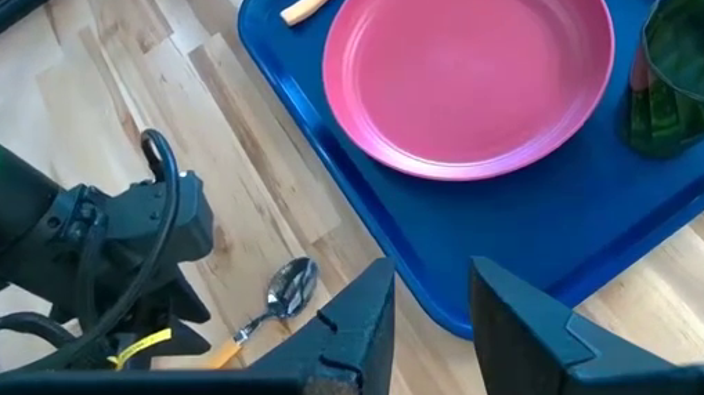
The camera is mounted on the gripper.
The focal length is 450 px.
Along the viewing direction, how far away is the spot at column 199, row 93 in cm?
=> 50.4 centimeters
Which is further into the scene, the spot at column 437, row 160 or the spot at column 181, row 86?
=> the spot at column 181, row 86
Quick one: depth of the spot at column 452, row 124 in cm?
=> 39.4 centimeters
